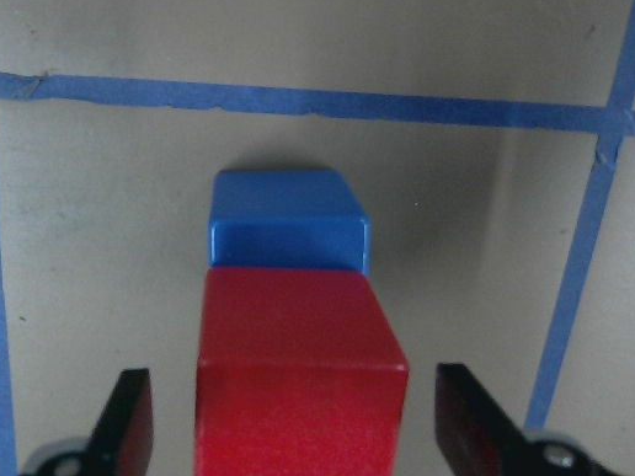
The fingertips would draw level with the blue block at (275,219) after a forward move of 0.7 inches.
The planar move that aligns the end effector with the red block at (302,365) is 0.0 inches right and 0.7 inches up.
The red block at (302,365) is at a depth of 5.2 inches.
To center the blue block at (275,219) on the tool axis, the gripper moves 0.2 inches left and 1.8 inches up.
